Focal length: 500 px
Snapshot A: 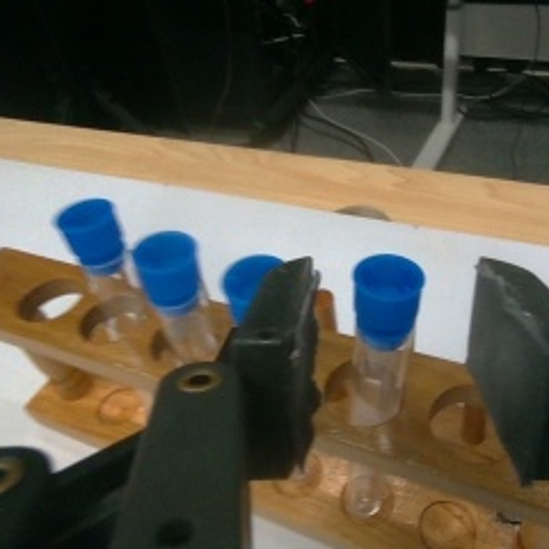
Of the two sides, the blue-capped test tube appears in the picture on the left.
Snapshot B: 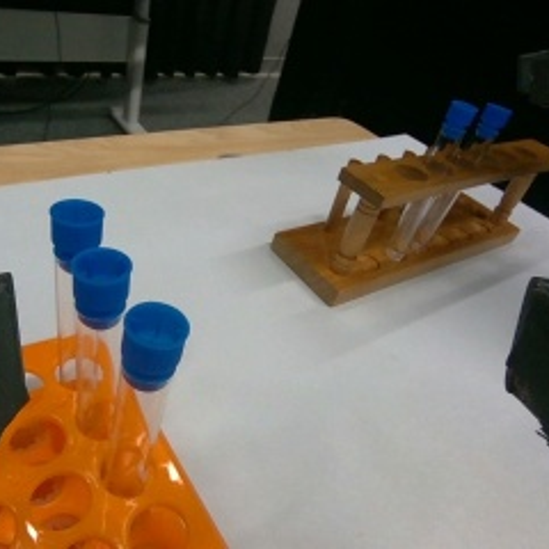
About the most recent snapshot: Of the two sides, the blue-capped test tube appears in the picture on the right.
